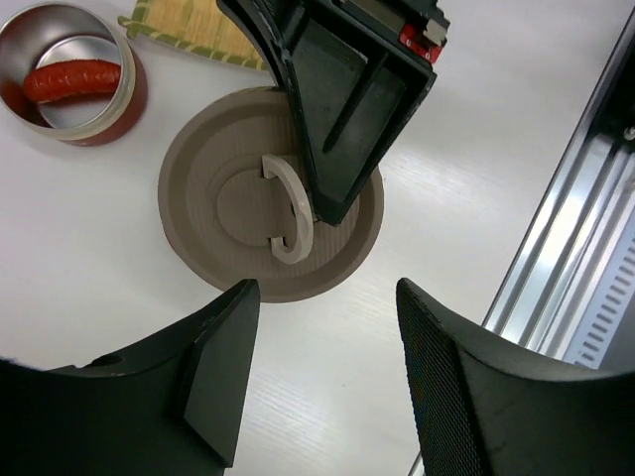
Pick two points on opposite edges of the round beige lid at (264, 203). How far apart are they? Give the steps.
True size ≈ 11.1 cm
Endpoints: (179, 133), (350, 273)
Size in pixels = √((350 − 179)² + (273 − 133)²) = 221 px
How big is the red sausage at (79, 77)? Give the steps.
True size ≈ 8.7 cm
Endpoints: (23, 86), (119, 72)
Size in pixels = √((119 − 23)² + (86 − 72)²) = 97 px
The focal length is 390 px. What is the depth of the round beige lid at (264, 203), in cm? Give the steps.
Depth = focal length × true size / size in pixels = 390 × 11.1 / 221 = 19.6 cm
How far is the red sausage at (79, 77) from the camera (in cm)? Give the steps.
Depth = focal length × true size / size in pixels = 390 × 8.7 / 97 = 35.0 cm
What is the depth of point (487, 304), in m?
0.398
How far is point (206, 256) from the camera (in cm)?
19.9
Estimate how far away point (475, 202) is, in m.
0.398
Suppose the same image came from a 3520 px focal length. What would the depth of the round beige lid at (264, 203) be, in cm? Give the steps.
Depth = focal length × true size / size in pixels = 3520 × 11.1 / 221 = 176.8 cm
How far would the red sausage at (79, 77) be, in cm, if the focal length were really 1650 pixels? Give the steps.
Depth = focal length × true size / size in pixels = 1650 × 8.7 / 97 = 148.0 cm
